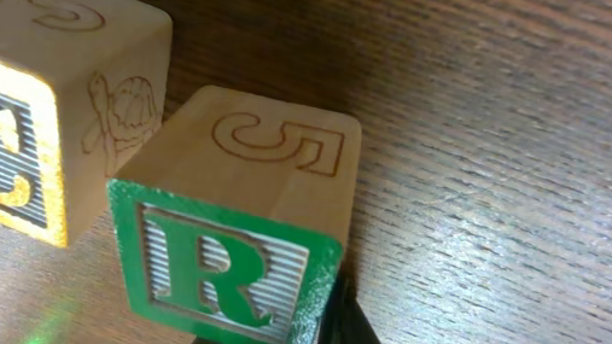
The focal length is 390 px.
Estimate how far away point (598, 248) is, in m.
0.07
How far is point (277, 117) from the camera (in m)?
0.07
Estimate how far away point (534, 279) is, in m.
0.08
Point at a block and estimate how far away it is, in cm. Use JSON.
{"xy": [231, 194], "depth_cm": 4.9}
